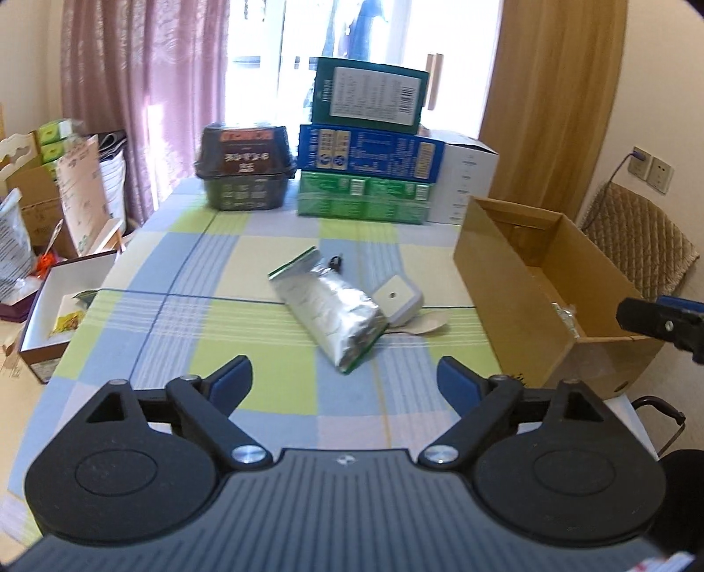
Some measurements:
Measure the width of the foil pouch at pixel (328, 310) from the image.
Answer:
78 millimeters
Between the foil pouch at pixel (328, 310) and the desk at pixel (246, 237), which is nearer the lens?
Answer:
The foil pouch
